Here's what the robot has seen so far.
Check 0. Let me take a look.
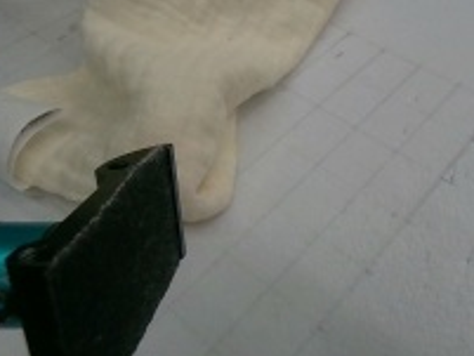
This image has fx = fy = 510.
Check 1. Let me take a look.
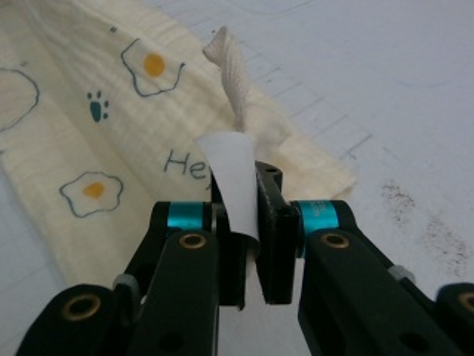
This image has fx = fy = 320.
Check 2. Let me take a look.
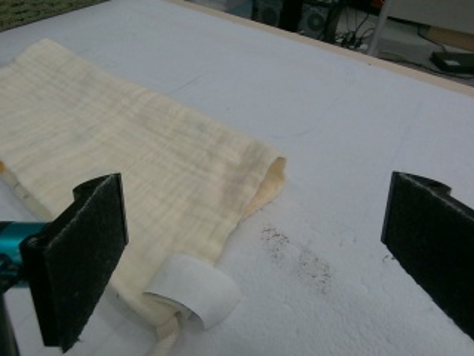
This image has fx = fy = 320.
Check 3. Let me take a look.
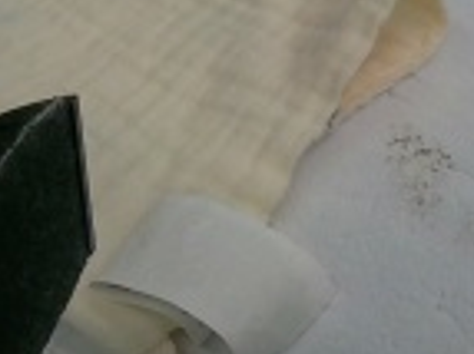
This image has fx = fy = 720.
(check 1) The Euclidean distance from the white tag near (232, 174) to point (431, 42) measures 26.5 cm.
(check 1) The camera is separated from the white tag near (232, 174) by 10.0 cm.
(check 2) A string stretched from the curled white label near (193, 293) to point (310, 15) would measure 172.4 cm.
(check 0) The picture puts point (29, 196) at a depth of 20.1 cm.
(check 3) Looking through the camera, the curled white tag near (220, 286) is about 15.5 cm away.
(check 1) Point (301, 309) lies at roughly 7.8 cm from the camera.
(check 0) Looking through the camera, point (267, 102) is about 21.5 cm away.
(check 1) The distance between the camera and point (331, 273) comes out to 6.3 cm.
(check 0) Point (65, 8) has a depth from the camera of 27.4 cm.
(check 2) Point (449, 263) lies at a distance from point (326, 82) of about 30.8 cm.
